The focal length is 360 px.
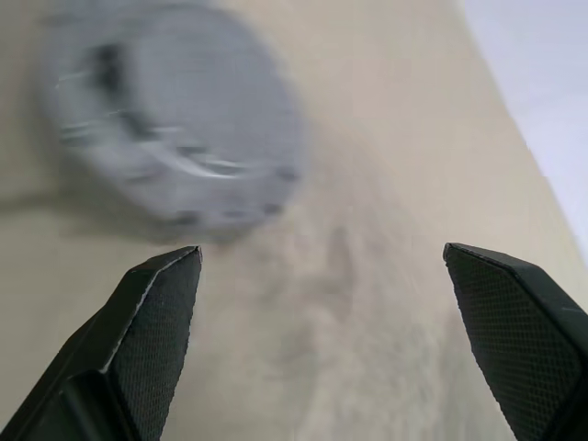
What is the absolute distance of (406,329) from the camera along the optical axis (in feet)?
0.781

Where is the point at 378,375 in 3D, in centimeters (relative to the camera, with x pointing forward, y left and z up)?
(20.8, -4.3, -8.9)

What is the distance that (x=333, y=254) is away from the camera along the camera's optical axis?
0.211 m

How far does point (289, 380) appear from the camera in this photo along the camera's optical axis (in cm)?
16.4

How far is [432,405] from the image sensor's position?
0.230m

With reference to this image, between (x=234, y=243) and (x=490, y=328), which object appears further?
(x=234, y=243)

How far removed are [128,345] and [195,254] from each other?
0.132 feet

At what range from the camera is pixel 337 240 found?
8.55 inches

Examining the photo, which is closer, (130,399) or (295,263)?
(130,399)

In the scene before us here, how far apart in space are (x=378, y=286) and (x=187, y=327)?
0.159 m

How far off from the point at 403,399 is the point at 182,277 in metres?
0.181

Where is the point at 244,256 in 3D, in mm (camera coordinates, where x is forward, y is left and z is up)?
(160, 25, -16)

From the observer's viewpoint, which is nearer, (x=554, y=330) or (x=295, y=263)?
(x=554, y=330)

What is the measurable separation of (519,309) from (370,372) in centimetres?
15.2

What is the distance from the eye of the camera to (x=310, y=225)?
203mm

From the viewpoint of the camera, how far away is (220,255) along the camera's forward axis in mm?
149

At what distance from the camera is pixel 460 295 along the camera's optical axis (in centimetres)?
9.7

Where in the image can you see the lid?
(175, 118)
